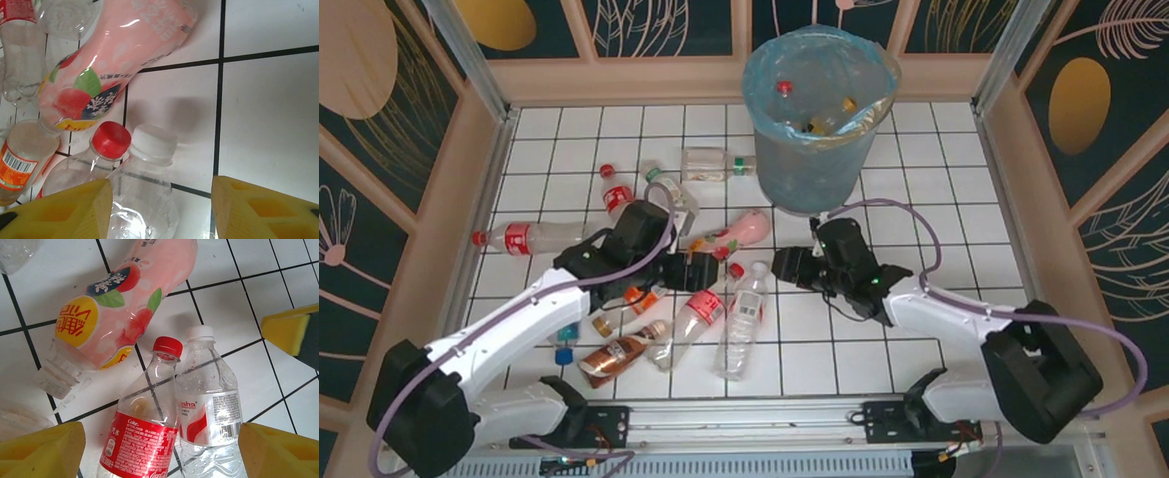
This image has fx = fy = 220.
For alignment with the orange-labelled bottle at x=20, y=164, what lateral step should the arm take? Round it.
left: 16 centimetres
What's the remaining forward stroke to the orange-labelled bottle at x=20, y=164? Round it.
13 centimetres
